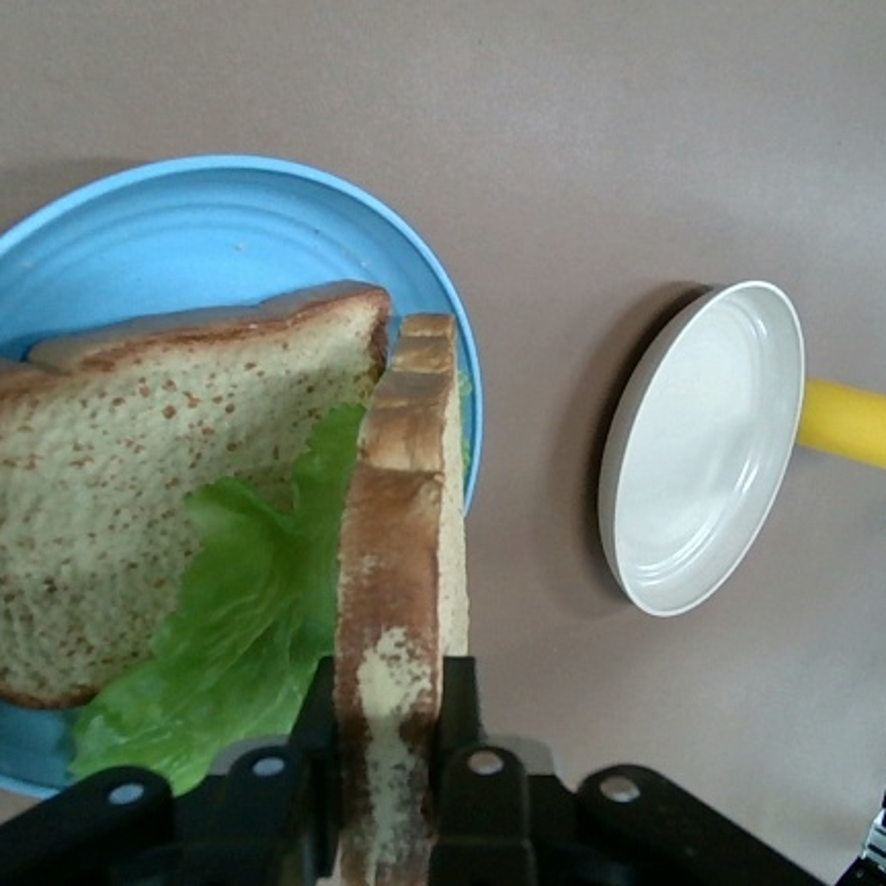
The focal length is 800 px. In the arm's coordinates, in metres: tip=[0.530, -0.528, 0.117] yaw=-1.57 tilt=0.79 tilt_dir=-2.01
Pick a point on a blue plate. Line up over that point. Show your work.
Blue plate: pixel (189, 230)
Where the gripper would land: (180, 523)
Offset right in the picture ≈ 0.024 m
Offset up in the picture ≈ 0.080 m
Picture right, in the arm's axes = (cos(yaw), sin(yaw)) = (cos(-1.57), sin(-1.57)) = (0.001, -1.000)
Picture up, in the arm's axes = (-sin(yaw), cos(yaw)) = (1.000, 0.001)
Move = offset right · picture right + offset up · picture up = 0.024 · (0.001, -1.000) + 0.080 · (1.000, 0.001) = (0.080, -0.024) m
Goal = tip + move = (0.530, -0.528) + (0.080, -0.024) = (0.610, -0.552) m
Length of the move = √(0.080² + (-0.024)²) = 0.084 m
Lined up before moving (within 0.02 m)? 0.084 ≥ 0.02, so no
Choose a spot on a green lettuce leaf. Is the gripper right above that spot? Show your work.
Green lettuce leaf: pixel (240, 645)
Where the gripper would land: (180, 523)
Offset right in the picture ≈ 0.000 m
Offset up in the picture ≈ -0.026 m
Picture right, in the arm's axes = (cos(yaw), sin(yaw)) = (cos(-1.57), sin(-1.57)) = (0.001, -1.000)
Picture up, in the arm's axes = (-sin(yaw), cos(yaw)) = (1.000, 0.001)
Move = offset right · picture right + offset up · picture up = 0.000 · (0.001, -1.000) + (-0.026) · (1.000, 0.001) = (-0.026, 0.000) m
Goal = tip + move = (0.530, -0.528) + (-0.026, 0.000) = (0.504, -0.528) m
Length of the move = √((-0.026)² + 0.000²) = 0.026 m
Lined up (within 0.02 m)? 0.026 ≥ 0.02, so no
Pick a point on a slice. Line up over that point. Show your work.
Slice: pixel (58, 460)
Where the gripper would land: (180, 523)
Offset right in the picture ≈ -0.028 m
Offset up in the picture ≈ 0.030 m
Picture right, in the arm's axes = (cos(yaw), sin(yaw)) = (cos(-1.57), sin(-1.57)) = (0.001, -1.000)
Picture up, in the arm's axes = (-sin(yaw), cos(yaw)) = (1.000, 0.001)
Move = offset right · picture right + offset up · picture up = -0.028 · (0.001, -1.000) + 0.030 · (1.000, 0.001) = (0.030, 0.028) m
Goal = tip + move = (0.530, -0.528) + (0.030, 0.028) = (0.560, -0.500) m
Length of the move = √(0.030² + 0.028²) = 0.041 m
Lined up before moving (within 0.02 m)? 0.041 ≥ 0.02, so no
